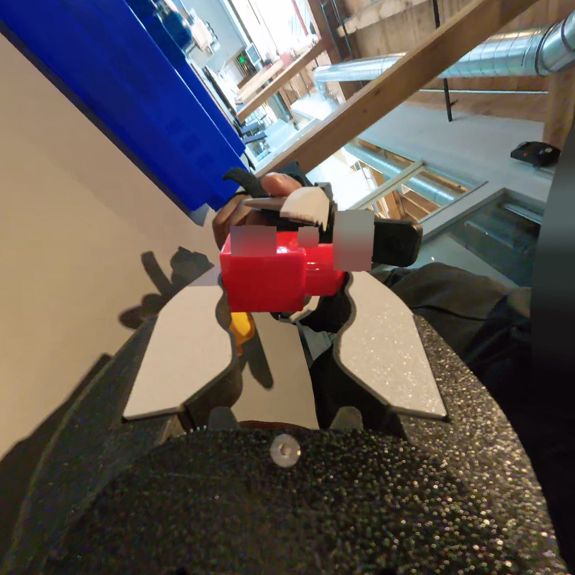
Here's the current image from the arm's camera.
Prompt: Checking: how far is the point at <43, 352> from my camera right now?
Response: 5 inches

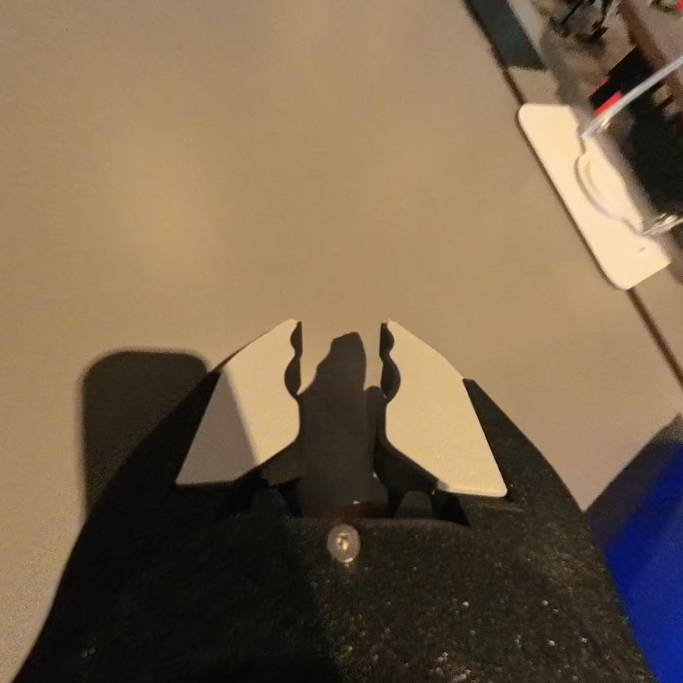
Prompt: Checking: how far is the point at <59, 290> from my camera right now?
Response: 5 inches

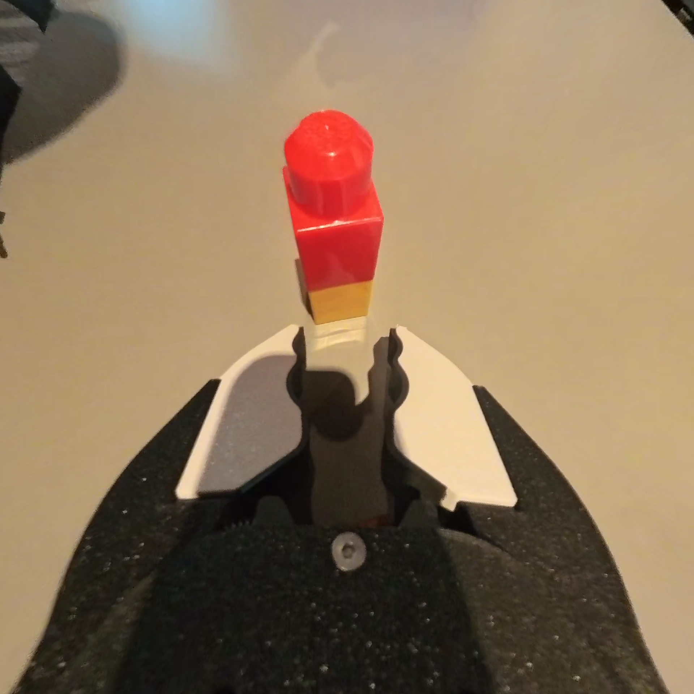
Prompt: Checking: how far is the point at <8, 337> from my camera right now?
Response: 6 inches

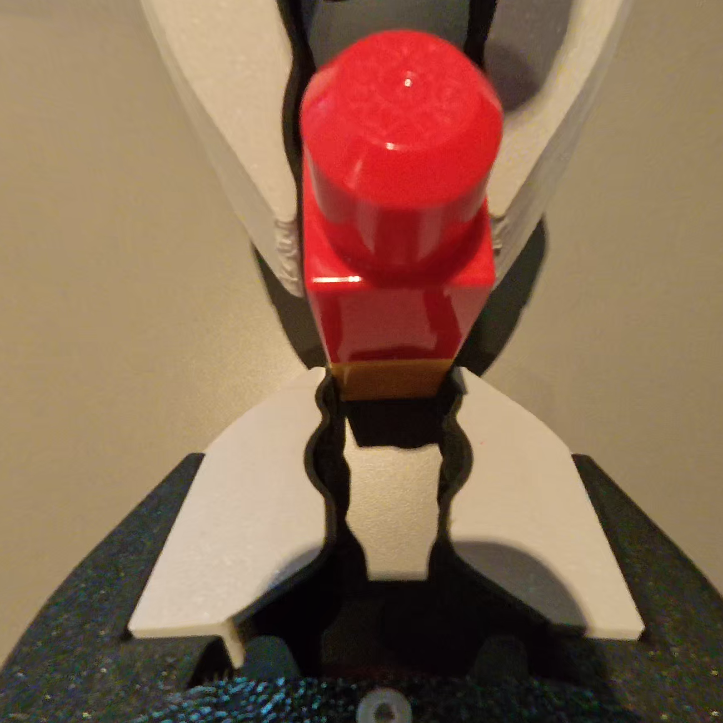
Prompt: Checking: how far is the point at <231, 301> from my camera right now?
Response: 6 inches

